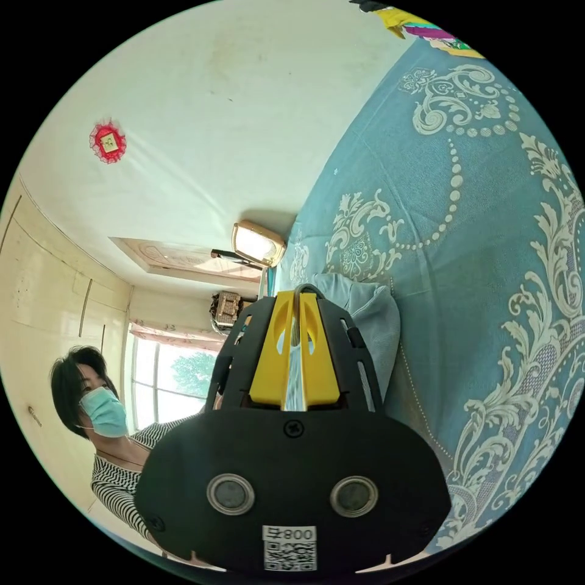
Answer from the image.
Prompt: Which one is closer up, pixel (395, 229) or pixel (153, 343)? Format: JSON
Response: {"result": "pixel (395, 229)"}

Prompt: Depth estimate for pixel (442, 275), please. (in centimeters) Format: JSON
Response: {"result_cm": 15.9}

Prompt: Estimate how far from the lens pixel (392, 172) is. (in centimeters) Format: JSON
Response: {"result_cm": 24.2}

Prompt: Is pixel (275, 269) located more distant from the camera compared to pixel (376, 323)? Format: JSON
Response: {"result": true}

Prompt: Does pixel (223, 182) lie beyond 100 centimetres of the camera? Format: JSON
Response: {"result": false}

